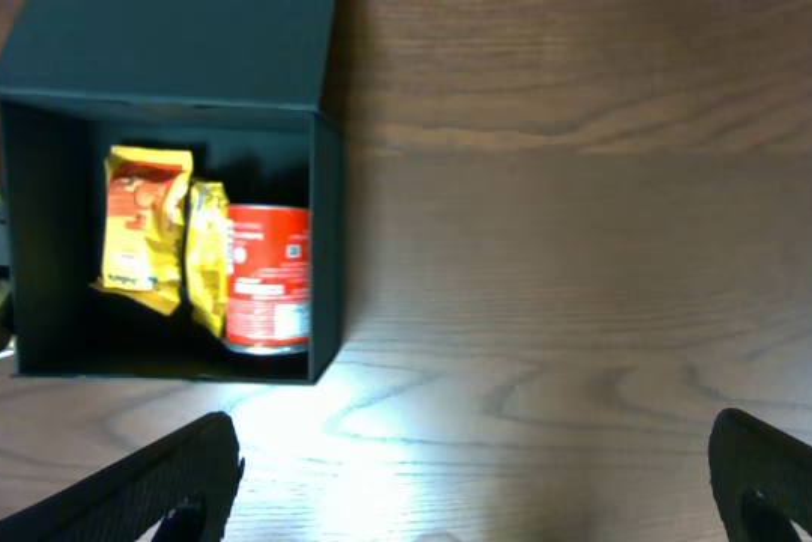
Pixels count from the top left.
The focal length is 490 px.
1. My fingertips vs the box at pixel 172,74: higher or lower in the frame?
In the frame, the fingertips appear lower than the box at pixel 172,74.
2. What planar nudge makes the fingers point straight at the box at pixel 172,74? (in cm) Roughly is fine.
Roughly 18 cm to the left and 6 cm up.
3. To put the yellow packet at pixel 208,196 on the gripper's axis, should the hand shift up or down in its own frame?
To aim directly at the yellow packet at pixel 208,196, the end effector must shift, in its own frame, down.
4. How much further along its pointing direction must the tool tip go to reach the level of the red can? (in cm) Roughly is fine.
23 cm or so.
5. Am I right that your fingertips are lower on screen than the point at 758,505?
No.
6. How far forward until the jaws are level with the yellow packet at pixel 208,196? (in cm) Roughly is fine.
About 27 cm, forward only.
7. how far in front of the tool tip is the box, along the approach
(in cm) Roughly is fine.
Still 25 cm.
